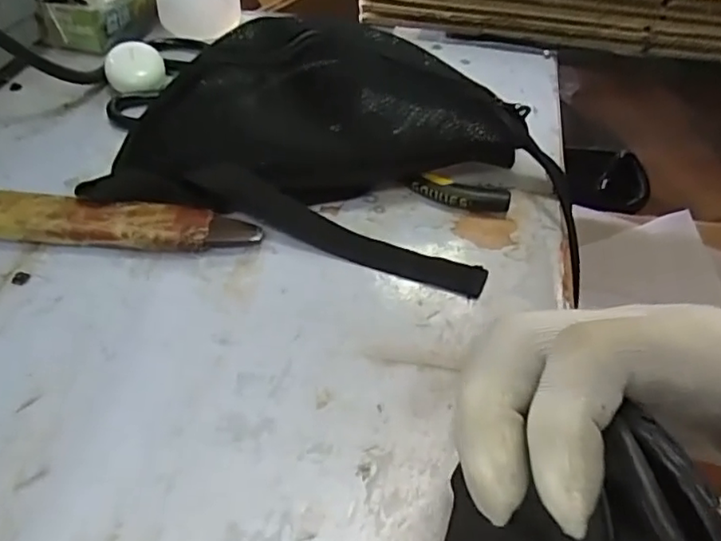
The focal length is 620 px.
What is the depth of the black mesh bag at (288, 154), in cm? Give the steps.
Endpoints: (93, 179), (577, 304)
True size ≈ 33.6 cm
Apparent size = √((577 - 93)² + (304 - 179)²) = 500 px
Distance from the camera = focal length × true size / apparent size = 620 × 33.6 / 500 = 41.7 cm
